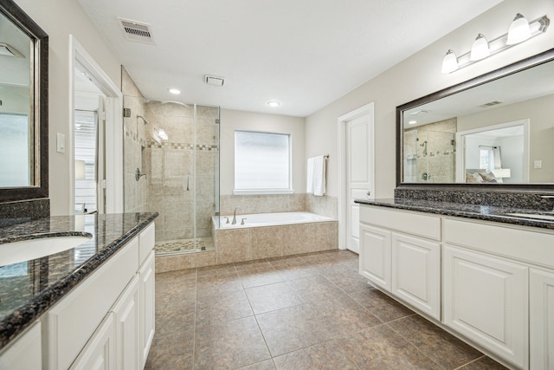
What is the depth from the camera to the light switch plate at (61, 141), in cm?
139.5
